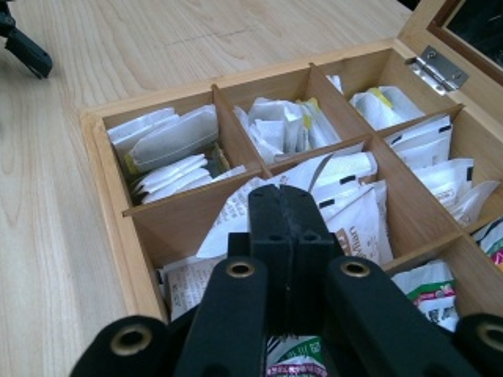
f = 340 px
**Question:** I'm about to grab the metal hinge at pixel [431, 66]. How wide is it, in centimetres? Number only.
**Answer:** 1.9

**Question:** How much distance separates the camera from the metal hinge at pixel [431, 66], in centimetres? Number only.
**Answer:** 23.6

